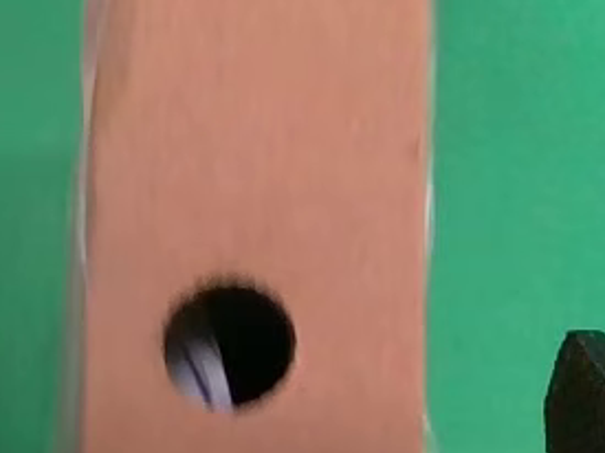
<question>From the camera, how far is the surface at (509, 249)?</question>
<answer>39.7 cm</answer>
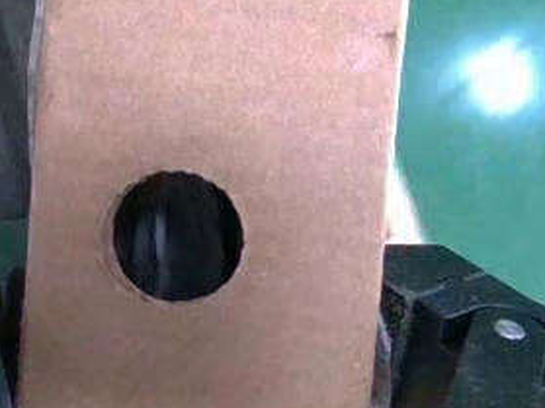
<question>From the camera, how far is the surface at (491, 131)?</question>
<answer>62.9 cm</answer>
